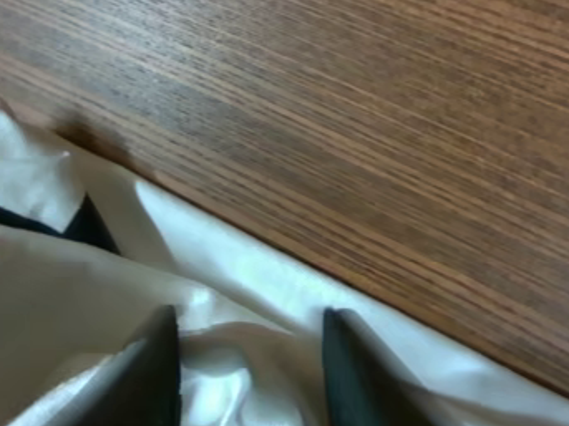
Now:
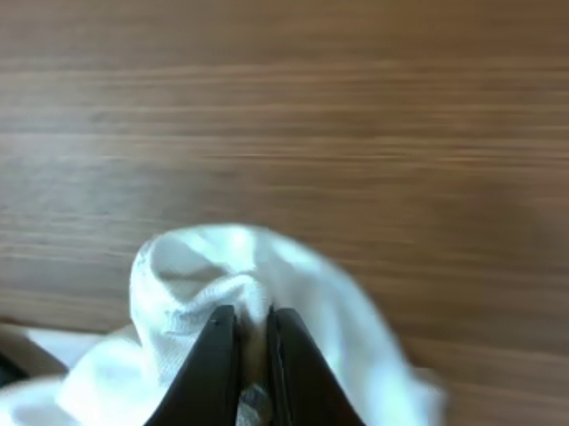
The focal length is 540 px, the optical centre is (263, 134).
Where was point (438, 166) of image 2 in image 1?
out of view
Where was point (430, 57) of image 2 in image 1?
out of view
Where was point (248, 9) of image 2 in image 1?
out of view
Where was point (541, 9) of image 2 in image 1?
out of view
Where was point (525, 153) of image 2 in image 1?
out of view
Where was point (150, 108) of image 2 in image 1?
out of view
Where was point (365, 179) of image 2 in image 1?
out of view
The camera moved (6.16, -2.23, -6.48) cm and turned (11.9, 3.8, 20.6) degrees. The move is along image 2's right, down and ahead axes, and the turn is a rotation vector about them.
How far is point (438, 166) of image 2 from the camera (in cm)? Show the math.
Same point in image 1: out of view, so can't triangulate
Estimated depth ≈ 18.3 cm
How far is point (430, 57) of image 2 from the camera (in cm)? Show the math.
Same point in image 1: out of view, so can't triangulate
Estimated depth ≈ 18.6 cm
